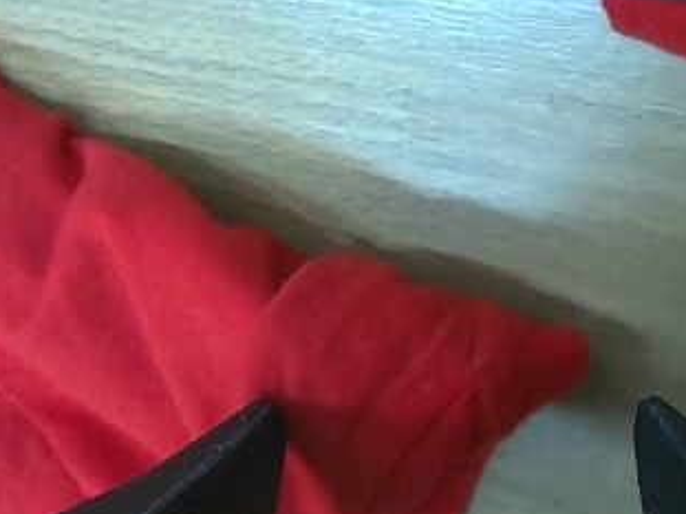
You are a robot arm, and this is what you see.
Tell me the distance from the viewpoint to point (365,206). It's roughly 175 mm from the lens.
Tell me the distance from the viewpoint to point (649,345). It's roughly 148 mm from the lens.
Tell me the distance from the viewpoint to point (521,84). It's roughly 150 mm from the lens.
